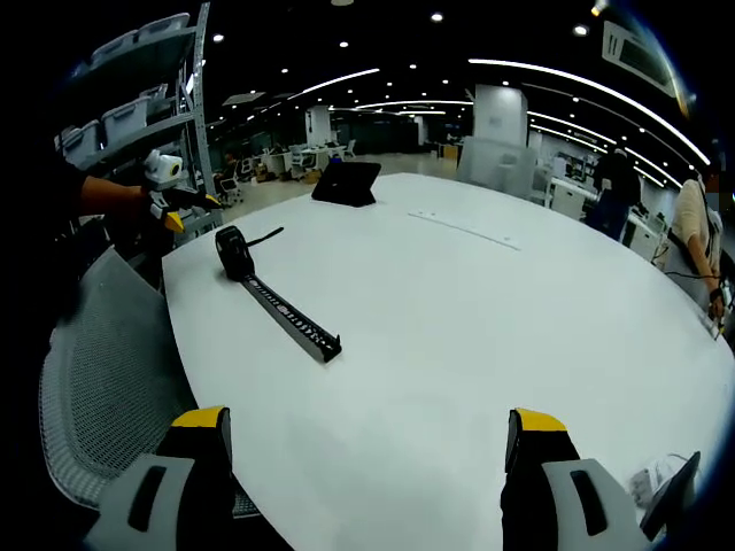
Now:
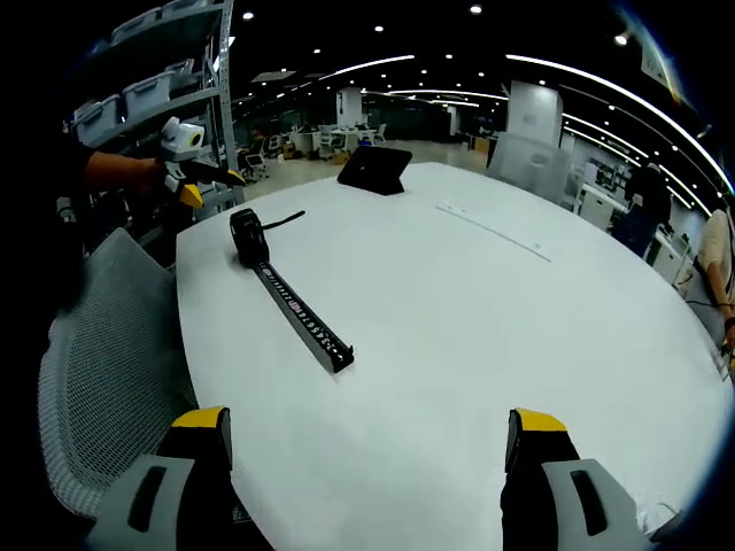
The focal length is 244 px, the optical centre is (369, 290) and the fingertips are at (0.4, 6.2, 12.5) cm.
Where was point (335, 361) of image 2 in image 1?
[325, 351]
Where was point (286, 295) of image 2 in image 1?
[274, 301]
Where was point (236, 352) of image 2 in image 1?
[230, 356]
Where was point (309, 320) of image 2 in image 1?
[297, 320]
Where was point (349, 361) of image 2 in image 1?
[337, 350]
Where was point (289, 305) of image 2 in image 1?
[278, 309]
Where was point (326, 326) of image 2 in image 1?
[313, 323]
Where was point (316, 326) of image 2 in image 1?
[304, 324]
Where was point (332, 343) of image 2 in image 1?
[320, 336]
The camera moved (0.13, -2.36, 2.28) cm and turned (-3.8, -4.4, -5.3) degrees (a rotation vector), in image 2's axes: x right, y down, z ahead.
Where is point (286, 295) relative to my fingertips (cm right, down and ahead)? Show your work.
Match in image 1: (274, 301)
Lens distortion: small
Without the rotation = (274, 301) rotated by (3.8, 4.4, 5.3) degrees = (295, 277)
Disparity in y = 277 - 295 = -18 px
Pixels from centre = 277 - 290 = -13 px
Depth = (focal length * move down - pixels from centre * move ahead) / disparity = (244 * (-2.36) - (-13) * 2.28) / (-18) = (-575.84 - (-29.64)) / (-18) = -546.2 / (-18) = 30.3 cm
Right of the camera ≈ -10.7 cm
Down from the camera ≈ 0.6 cm
From the fingertips = (right, down, depth) - fingertips = (-10.7, 0.6, 30.3) - (0.4, 6.2, 12.5) = (-11.1, -5.6, 17.8) cm
Between the fingers? no
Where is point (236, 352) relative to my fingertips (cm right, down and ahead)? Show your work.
Match in image 1: (230, 356)
Lens distortion: significant, but it mostly cancels in the depth
Without the rotation = (230, 356) rotated by (3.8, 4.4, 5.3) degrees = (251, 325)
Disparity in y = 325 - 352 = -27 px
Pixels from centre = 325 - 290 = 35 px
Depth = (focal length * move down - pixels from centre * move ahead) / disparity = (244 * (-2.36) - 35 * 2.28) / (-27) = (-575.84 - 79.8) / (-27) = -655.64 / (-27) = 24.3 cm
Right of the camera ≈ -15.3 cm
Down from the camera ≈ 7.1 cm
From the fingertips = (right, down, depth) - fingertips = (-15.3, 7.1, 24.3) - (0.4, 6.2, 12.5) = (-15.7, 0.9, 11.8) cm
Between the fingers? no
